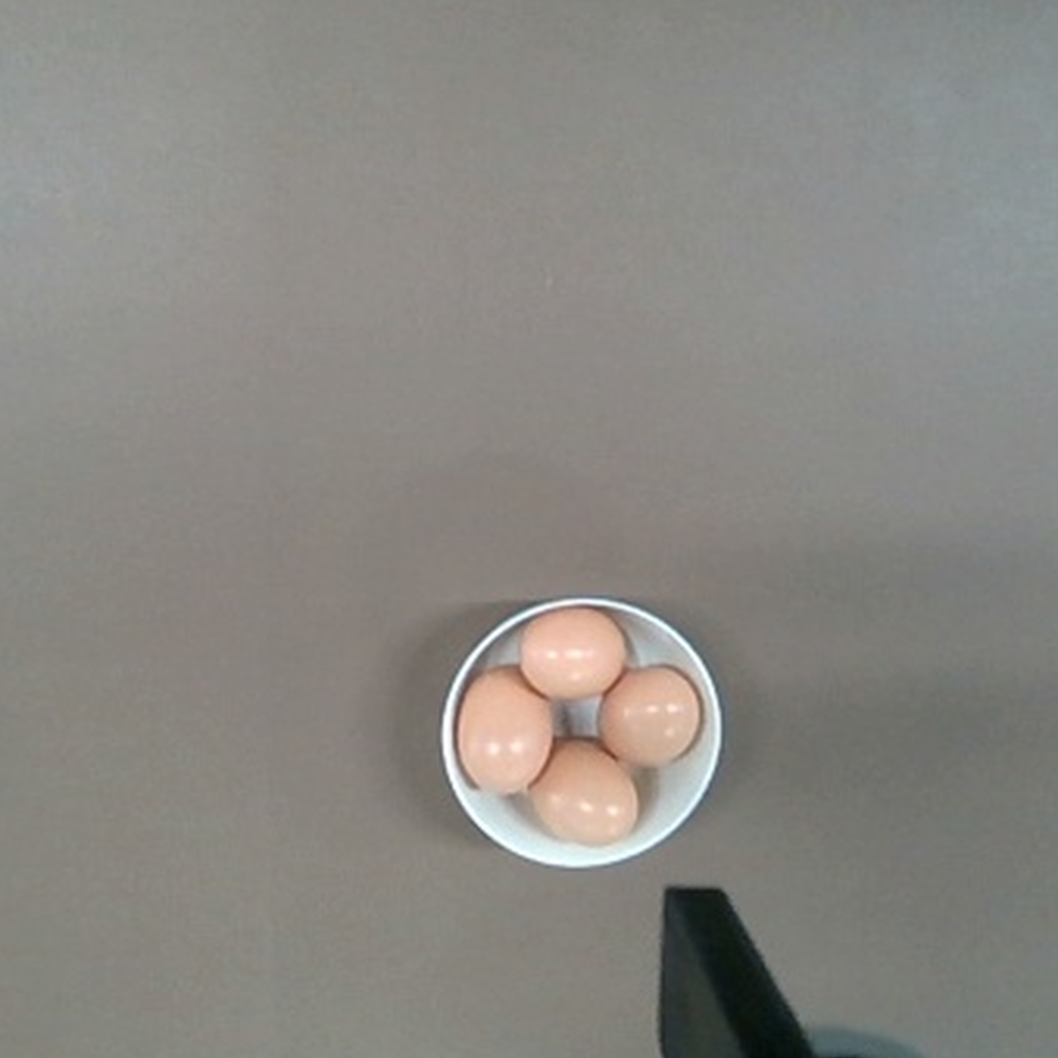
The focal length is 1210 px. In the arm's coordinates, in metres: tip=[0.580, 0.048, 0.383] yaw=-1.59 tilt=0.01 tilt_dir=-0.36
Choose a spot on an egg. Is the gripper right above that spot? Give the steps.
Egg: pixel (588, 803)
Going straight down, the gripper lands at: (362, 516)
Error right in the image ≈ 0.093 m
Error up in the image ≈ -0.114 m
Image right, in the arm's axes = (cos(yaw), sin(yaw)) = (cos(-1.59), sin(-1.59)) = (-0.019, -1.000)
Image up, in the arm's axes = (-sin(yaw), cos(yaw)) = (1.000, -0.019)
Move = error right × image right + error up × image up = 0.093 × (-0.019, -1.000) + (-0.114) × (1.000, -0.019) = (-0.116, -0.091) m
Goal = tip + move = (0.580, 0.048) + (-0.116, -0.091) = (0.464, -0.043) m
Distance to move = √((-0.116)² + (-0.091)²) = 0.147 m
Lined up (within 0.02 m)? 0.147 ≥ 0.02, so no
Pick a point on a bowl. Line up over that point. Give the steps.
Bowl: pixel (672, 794)
Going straight down, the gripper lands at: (362, 516)
Error right in the image ≈ 0.133 m
Error up in the image ≈ -0.118 m
Image right, in the arm's axes = (cos(yaw), sin(yaw)) = (cos(-1.59), sin(-1.59)) = (-0.019, -1.000)
Image up, in the arm's axes = (-sin(yaw), cos(yaw)) = (1.000, -0.019)
Move = error right × image right + error up × image up = 0.133 × (-0.019, -1.000) + (-0.118) × (1.000, -0.019) = (-0.121, -0.131) m
Goal = tip + move = (0.580, 0.048) + (-0.121, -0.131) = (0.459, -0.083) m
Distance to move = √((-0.121)² + (-0.131)²) = 0.178 m
Lined up to begin with (within 0.02 m)? 0.178 ≥ 0.02, so no
